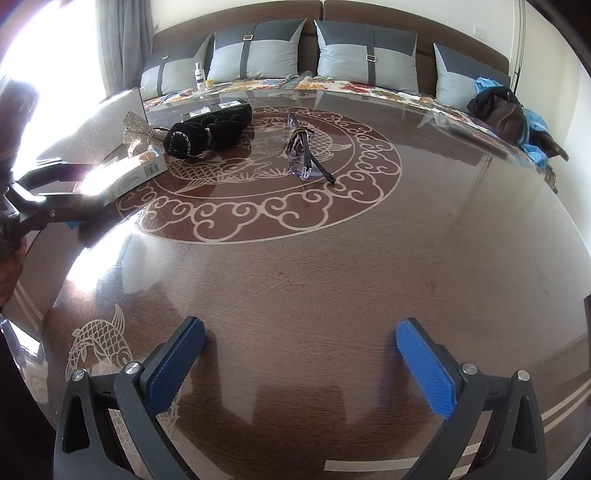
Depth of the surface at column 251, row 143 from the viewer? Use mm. About 251 millimeters from the camera.
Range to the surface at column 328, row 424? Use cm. Maybe 8 centimeters.
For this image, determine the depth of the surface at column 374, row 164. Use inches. Its depth is about 9 inches.
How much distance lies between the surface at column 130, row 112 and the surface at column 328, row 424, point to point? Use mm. 359 millimeters or so.
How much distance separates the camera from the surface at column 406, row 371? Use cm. 10 centimeters from the camera.
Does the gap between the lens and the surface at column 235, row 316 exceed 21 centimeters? No
